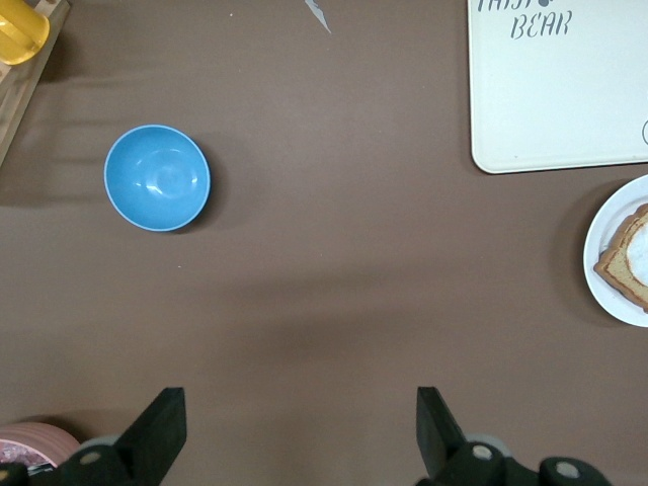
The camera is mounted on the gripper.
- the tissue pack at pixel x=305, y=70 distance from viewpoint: No tissue pack visible
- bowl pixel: x=156, y=177
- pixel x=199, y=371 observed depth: 580 mm
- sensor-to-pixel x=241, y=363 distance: 579 mm
